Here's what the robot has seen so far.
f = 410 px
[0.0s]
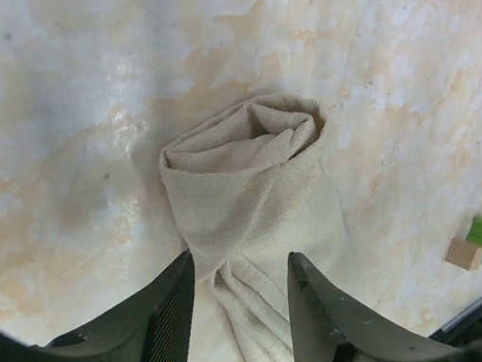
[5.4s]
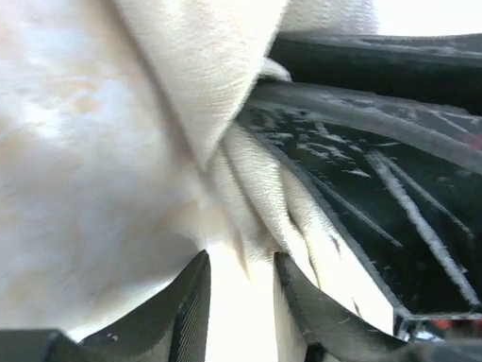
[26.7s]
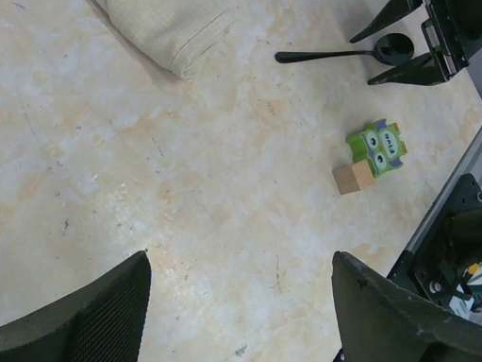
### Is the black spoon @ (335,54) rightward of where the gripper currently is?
yes

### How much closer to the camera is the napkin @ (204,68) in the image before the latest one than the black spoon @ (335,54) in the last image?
33.4 centimeters

